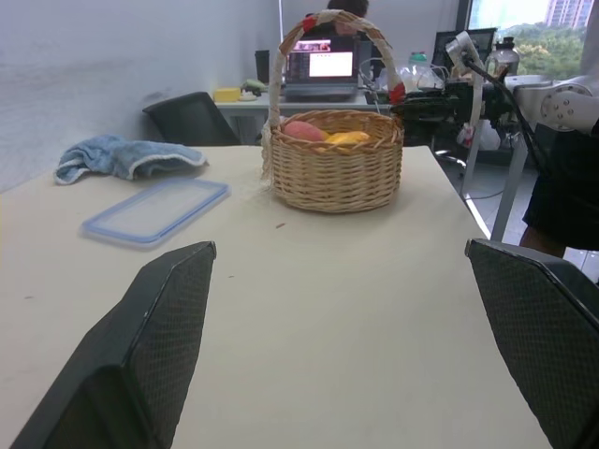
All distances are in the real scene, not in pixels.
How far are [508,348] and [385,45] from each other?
0.469 metres

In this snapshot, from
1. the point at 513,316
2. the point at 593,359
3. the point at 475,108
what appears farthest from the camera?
the point at 475,108

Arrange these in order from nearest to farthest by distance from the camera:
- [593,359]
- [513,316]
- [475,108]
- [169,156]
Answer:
[593,359]
[513,316]
[475,108]
[169,156]

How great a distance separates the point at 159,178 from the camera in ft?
2.417

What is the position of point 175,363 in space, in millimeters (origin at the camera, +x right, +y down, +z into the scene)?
(-24, 27, 72)

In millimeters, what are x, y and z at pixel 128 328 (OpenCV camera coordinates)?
(-28, 17, 61)

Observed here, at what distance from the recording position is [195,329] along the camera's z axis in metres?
0.085

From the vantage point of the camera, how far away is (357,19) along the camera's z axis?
1.498ft

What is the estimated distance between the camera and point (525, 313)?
0.256 feet

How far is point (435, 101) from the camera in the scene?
1.630 feet

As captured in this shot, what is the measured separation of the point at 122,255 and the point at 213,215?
14.6 centimetres

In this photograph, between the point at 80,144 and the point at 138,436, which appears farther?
the point at 80,144

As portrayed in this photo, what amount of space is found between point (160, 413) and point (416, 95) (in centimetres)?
53.8

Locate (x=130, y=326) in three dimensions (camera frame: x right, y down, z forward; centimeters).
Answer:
(-2.8, 1.7, 6.2)

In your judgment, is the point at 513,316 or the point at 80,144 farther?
the point at 80,144

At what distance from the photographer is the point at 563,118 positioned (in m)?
0.443

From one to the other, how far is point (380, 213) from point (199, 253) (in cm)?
47.9

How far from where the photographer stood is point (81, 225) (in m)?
0.550

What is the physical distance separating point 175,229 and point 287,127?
0.777ft

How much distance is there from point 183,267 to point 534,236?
0.836 m

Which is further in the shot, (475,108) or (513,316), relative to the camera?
(475,108)

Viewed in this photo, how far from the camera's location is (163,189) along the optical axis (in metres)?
0.678

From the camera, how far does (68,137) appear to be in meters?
0.847
